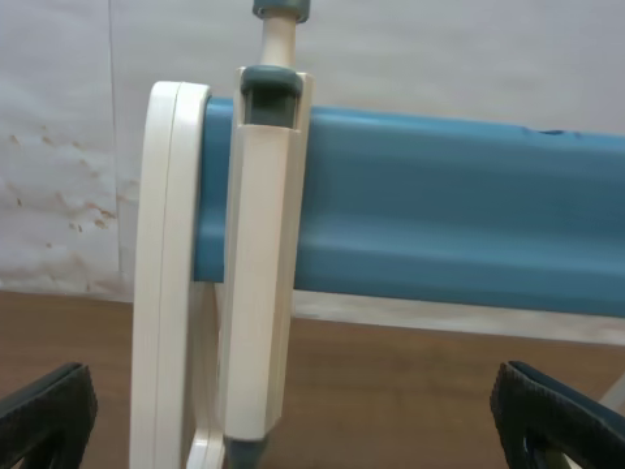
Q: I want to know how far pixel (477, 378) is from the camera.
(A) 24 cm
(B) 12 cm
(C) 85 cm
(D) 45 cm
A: (D)
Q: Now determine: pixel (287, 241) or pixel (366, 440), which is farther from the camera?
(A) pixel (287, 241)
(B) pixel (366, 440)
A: (B)
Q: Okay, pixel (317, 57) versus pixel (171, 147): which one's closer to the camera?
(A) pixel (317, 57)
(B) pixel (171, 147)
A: (B)
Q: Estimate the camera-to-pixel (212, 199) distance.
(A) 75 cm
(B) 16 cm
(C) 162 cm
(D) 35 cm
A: (B)
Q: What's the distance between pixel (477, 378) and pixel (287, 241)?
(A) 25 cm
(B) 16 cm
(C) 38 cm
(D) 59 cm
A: (C)
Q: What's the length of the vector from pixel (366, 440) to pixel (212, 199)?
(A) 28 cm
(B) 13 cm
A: (A)
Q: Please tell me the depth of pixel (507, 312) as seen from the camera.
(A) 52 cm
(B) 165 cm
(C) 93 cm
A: (A)
